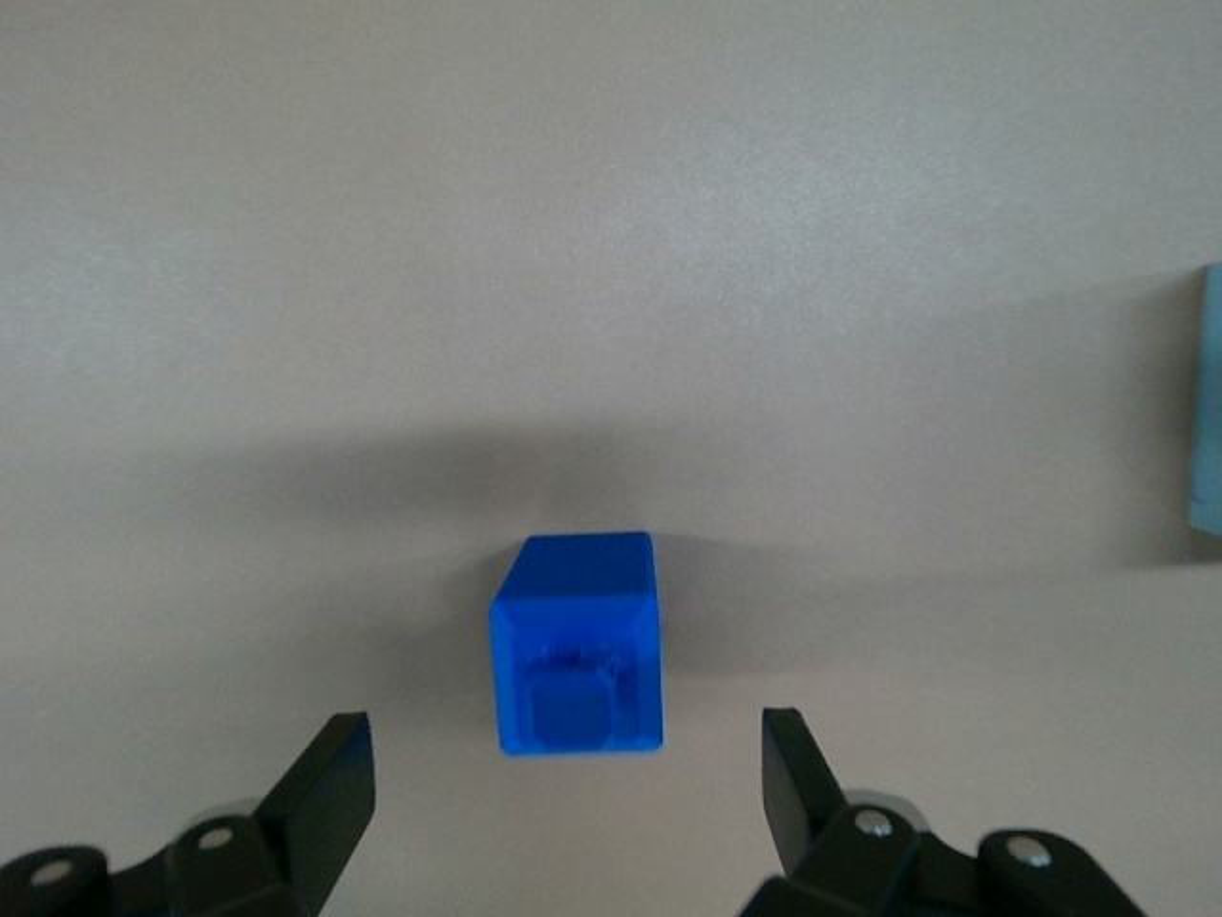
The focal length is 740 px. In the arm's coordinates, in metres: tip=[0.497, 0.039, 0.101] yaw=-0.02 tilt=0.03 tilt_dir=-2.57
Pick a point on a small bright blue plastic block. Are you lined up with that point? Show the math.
Small bright blue plastic block: pixel (575, 621)
Going straight down, the gripper lands at: (587, 641)
Gap right in the image: about -0.003 m
Gap up in the image: about 0.005 m
Image right, in the arm's axes = (cos(yaw), sin(yaw)) = (cos(-0.02), sin(-0.02)) = (1.000, -0.020)
Image up, in the arm's axes = (-sin(yaw), cos(yaw)) = (0.020, 1.000)
Move = gap right * image right + gap up * image up = -0.003 * (1.000, -0.020) + 0.005 * (0.020, 1.000) = (-0.003, 0.005) m
Target = tip + move = (0.497, 0.039) + (-0.003, 0.005) = (0.494, 0.044) m
Distance to move = sqrt((-0.003)^2 + 0.005^2) = 0.006 m
Lined up (within 0.02 m)? 0.006 < 0.02, so yes
